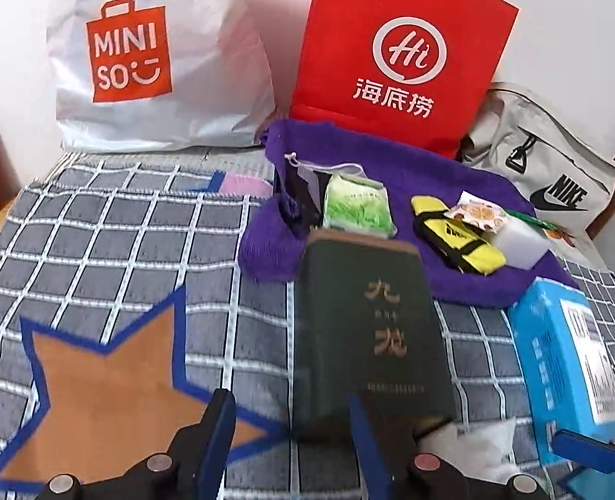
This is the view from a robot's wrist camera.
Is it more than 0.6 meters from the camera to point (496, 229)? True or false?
false

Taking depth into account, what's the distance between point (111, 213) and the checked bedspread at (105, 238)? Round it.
~0.03 meters

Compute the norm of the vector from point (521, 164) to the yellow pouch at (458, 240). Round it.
~0.23 meters

